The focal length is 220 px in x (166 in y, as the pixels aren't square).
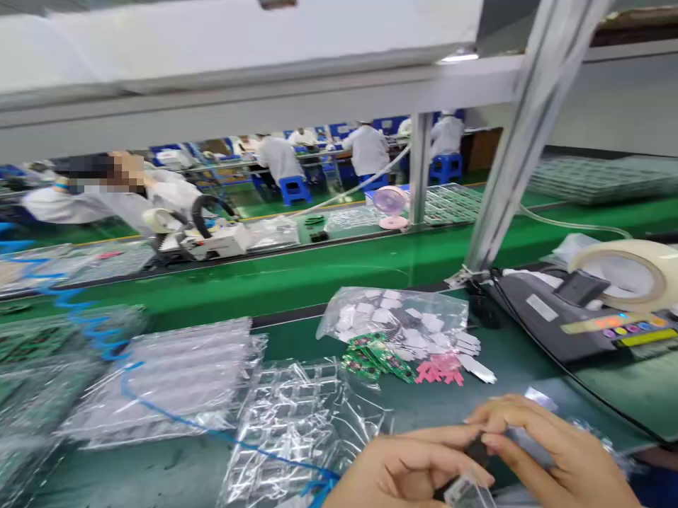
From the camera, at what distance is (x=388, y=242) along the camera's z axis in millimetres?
854

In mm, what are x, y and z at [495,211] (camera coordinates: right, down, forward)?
(268, -97, 353)

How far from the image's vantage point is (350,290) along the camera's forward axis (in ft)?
1.78

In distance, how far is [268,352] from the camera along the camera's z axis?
706 mm

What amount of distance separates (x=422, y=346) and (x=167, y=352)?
469 mm

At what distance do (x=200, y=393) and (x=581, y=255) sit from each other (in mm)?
640

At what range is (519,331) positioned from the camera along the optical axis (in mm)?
400

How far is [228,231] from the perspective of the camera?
2.640ft

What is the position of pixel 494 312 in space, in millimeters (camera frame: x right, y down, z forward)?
(319, 162, 423)

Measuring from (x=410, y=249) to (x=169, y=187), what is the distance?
108.8 cm

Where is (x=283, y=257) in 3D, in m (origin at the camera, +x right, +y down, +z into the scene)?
(-0.207, 0.018, 0.900)

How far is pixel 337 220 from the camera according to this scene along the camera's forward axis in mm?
982

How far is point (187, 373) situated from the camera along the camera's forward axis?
0.41 metres

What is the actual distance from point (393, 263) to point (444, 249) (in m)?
0.22

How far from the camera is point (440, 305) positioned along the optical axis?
45.1 centimetres

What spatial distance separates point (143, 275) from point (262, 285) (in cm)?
38.0

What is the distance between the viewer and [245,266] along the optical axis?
0.91 m
